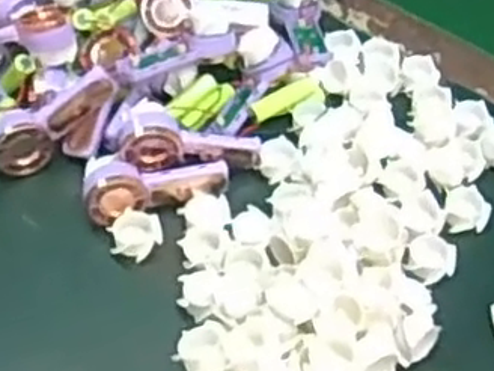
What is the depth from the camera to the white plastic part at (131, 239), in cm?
60.8
